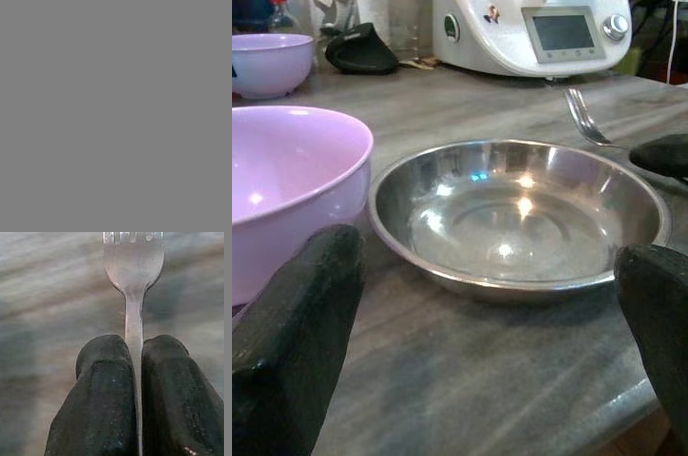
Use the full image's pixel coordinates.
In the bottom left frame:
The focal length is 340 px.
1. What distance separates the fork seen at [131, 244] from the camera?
14 centimeters.
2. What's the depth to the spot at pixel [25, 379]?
12 centimeters.
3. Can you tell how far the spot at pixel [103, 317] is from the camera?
13 centimeters.
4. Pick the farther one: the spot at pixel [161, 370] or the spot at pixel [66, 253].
The spot at pixel [66, 253].
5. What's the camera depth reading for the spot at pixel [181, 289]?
12 centimeters.
